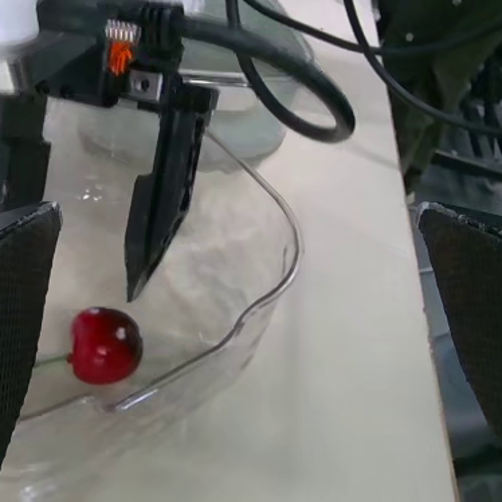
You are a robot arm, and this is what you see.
Q1. Does the red cherry located at (104, 357) have a width larger than 40 mm?
A1. No

Q2. Range to the red cherry located at (104, 357)?
A2. 212 mm

